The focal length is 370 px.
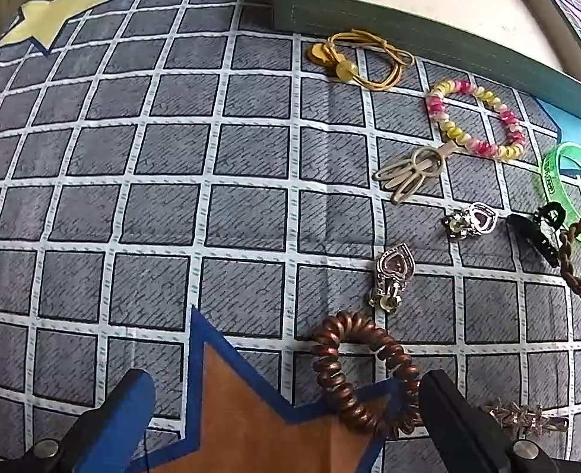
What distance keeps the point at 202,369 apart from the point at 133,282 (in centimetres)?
5.1

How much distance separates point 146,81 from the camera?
201 mm

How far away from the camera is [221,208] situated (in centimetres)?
17.5

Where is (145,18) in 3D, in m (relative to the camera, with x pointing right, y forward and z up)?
(-0.107, 0.226, 0.167)

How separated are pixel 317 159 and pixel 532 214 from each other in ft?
0.45

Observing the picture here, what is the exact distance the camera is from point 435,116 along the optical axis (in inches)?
8.08

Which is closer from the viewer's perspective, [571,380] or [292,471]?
[292,471]

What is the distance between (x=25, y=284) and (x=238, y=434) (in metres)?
0.13

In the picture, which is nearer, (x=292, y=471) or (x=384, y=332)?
(x=292, y=471)

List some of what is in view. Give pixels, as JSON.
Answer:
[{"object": "copper spiral hair tie", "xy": [359, 378]}]

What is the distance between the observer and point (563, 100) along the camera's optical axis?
0.23m

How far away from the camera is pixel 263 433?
0.460 ft

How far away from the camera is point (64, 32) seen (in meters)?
0.22

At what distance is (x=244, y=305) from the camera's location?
15.9 centimetres

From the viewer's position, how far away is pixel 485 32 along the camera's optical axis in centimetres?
25.2

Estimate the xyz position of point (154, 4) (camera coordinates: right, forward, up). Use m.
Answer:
(-0.105, 0.233, 0.186)

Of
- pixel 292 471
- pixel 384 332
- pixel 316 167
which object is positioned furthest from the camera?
pixel 316 167

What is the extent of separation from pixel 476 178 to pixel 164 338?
0.624 feet
